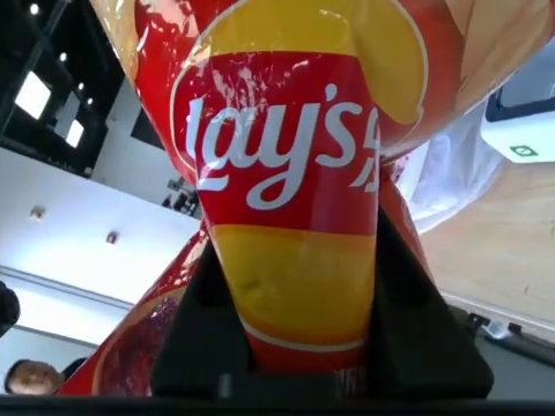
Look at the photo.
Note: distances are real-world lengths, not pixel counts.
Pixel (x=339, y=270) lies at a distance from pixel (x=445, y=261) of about 37.1 cm.
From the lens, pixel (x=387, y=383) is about 6.6 cm away.
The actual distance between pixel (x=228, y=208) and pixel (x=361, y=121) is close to 2.7 cm.
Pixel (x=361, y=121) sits 6.5 cm from the camera.
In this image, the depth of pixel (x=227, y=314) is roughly 7.4 cm.
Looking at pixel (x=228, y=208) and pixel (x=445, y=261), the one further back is pixel (x=445, y=261).
